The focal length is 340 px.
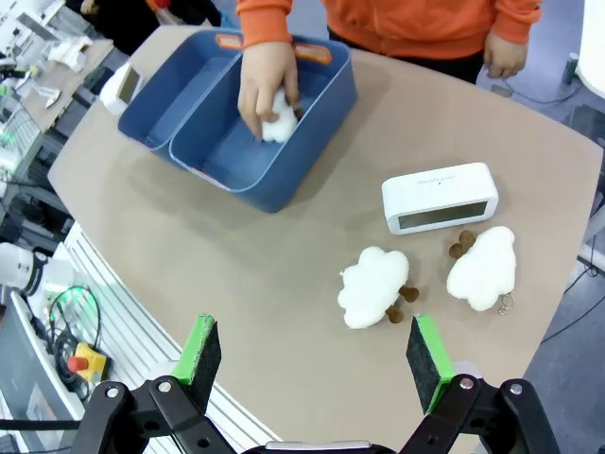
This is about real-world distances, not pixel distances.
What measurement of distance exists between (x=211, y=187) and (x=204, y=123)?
0.11 meters

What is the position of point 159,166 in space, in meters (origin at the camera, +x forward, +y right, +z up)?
(0.638, -0.289, 0.133)

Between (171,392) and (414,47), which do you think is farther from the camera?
(414,47)

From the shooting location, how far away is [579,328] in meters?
0.96

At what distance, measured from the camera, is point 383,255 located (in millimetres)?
403

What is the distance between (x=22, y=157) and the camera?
1.37 m

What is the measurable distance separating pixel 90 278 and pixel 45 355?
0.887ft

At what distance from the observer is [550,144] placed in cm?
39.8

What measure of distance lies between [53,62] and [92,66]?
0.84m

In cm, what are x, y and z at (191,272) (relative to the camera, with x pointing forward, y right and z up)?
(52.5, -17.8, -6.3)

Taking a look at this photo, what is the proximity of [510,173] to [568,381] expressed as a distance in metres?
1.07

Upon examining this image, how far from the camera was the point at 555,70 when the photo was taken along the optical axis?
129.4 centimetres

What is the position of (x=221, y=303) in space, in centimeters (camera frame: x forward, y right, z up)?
(48.9, -12.0, -10.3)

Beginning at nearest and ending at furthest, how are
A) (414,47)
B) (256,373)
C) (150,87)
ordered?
(256,373)
(414,47)
(150,87)

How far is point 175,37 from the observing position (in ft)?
2.69

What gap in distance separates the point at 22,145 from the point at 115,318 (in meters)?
1.54

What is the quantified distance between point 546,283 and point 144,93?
0.77m

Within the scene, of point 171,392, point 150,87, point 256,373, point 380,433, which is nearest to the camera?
point 171,392

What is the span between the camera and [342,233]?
1.521 feet

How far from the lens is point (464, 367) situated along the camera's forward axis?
0.10 meters

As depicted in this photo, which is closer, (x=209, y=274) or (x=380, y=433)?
(x=380, y=433)

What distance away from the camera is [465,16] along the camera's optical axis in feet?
1.41

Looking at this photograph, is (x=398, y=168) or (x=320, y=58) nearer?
(x=398, y=168)
